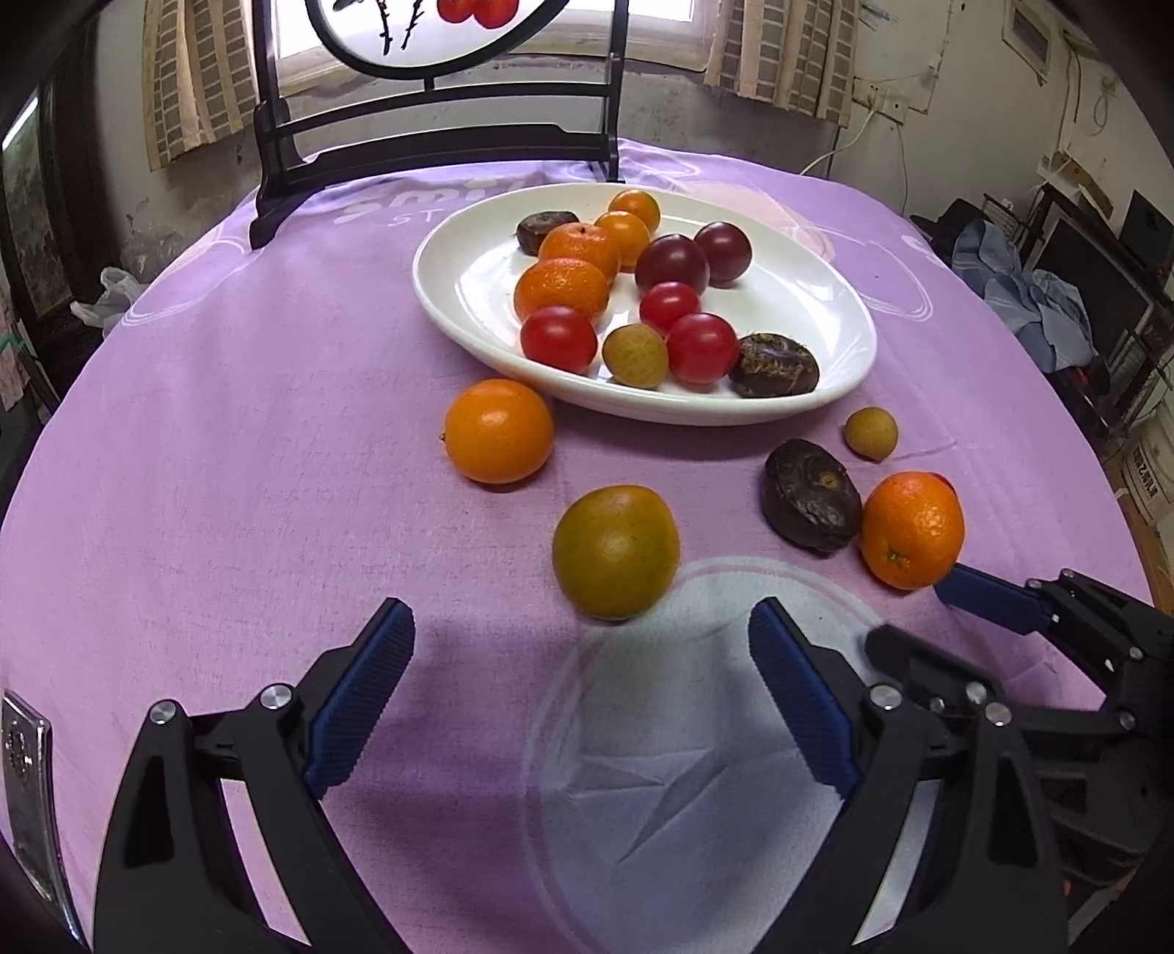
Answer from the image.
**Question:** If this picture were rotated 180 degrees, would the dark wrinkled fruit near (813, 508) end up to the left or right of the yellow-green fruit near (617, 544)?
1. right 2. left
**Answer:** 2.

**Question:** If the dark wrinkled fruit near (813, 508) and the yellow-green fruit near (617, 544) were both pushed leftward across the camera's view, which of the yellow-green fruit near (617, 544) or the dark wrinkled fruit near (813, 508) would be in the lead?
1. the dark wrinkled fruit 2. the yellow-green fruit
**Answer:** 2.

**Question:** If the photo is revealed on screen with an upward wipe, which of the dark wrinkled fruit near (813, 508) or the smaller red tomato near (556, 336) shows up first?
1. the dark wrinkled fruit 2. the smaller red tomato
**Answer:** 1.

